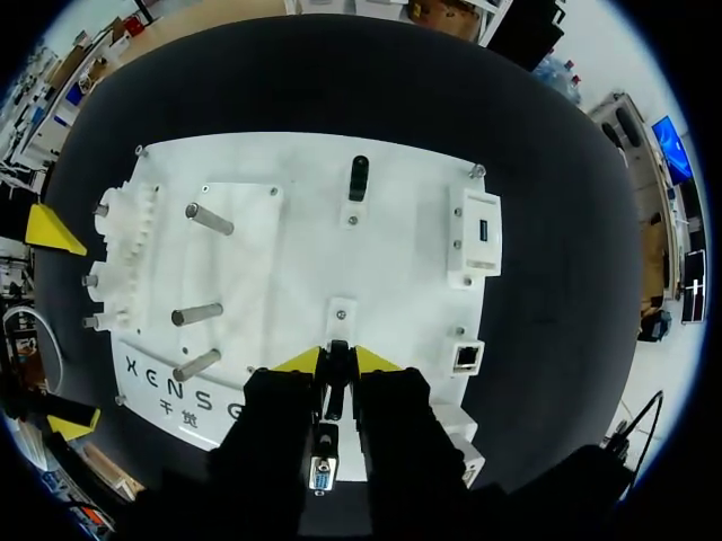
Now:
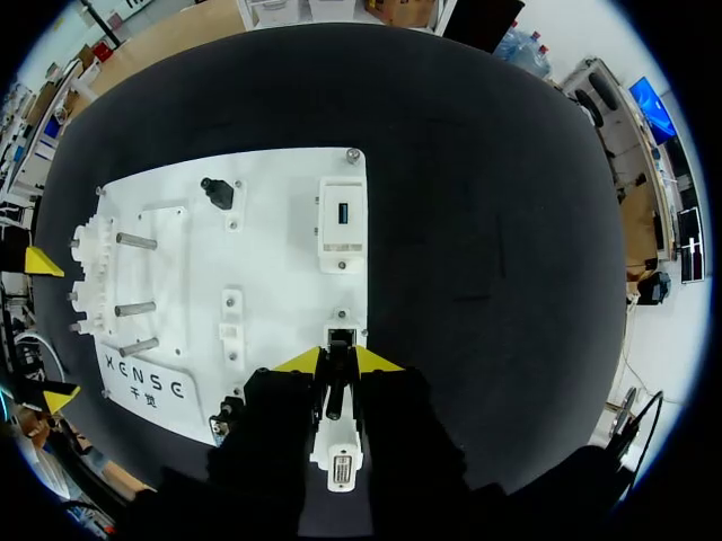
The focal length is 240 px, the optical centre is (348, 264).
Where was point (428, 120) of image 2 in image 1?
[523, 148]
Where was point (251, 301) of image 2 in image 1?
[364, 313]
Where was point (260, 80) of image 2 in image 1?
[362, 66]
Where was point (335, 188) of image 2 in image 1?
[476, 203]
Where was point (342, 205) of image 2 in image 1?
[482, 222]
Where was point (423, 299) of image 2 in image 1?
[517, 318]
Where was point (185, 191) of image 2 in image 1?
[280, 167]
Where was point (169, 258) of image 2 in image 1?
[253, 249]
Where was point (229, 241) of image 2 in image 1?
[343, 239]
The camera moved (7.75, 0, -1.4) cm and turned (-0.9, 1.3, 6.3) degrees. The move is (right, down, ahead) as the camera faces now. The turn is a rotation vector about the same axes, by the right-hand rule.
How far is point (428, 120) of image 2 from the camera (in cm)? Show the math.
Match in image 1: (523, 148)
Lens distortion: too large to triangulate
Depth ≈ 17.7 cm
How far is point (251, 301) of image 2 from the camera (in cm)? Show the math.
Match in image 1: (364, 313)
Lens distortion: too large to triangulate
Depth ≈ 15.3 cm
